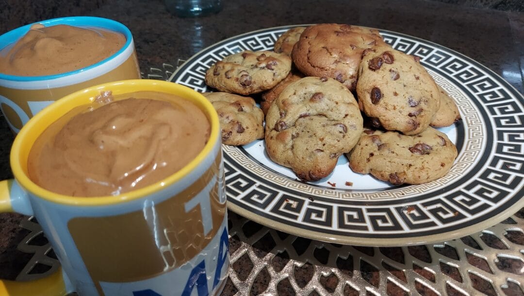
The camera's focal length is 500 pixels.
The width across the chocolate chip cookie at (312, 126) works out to 0.066 m.
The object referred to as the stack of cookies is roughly 0.172 m long.
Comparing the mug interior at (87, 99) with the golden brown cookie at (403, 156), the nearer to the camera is the mug interior.
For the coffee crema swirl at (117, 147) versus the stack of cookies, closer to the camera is the coffee crema swirl.
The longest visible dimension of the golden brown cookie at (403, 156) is 0.072 m.
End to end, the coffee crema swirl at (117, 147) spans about 0.073 m.
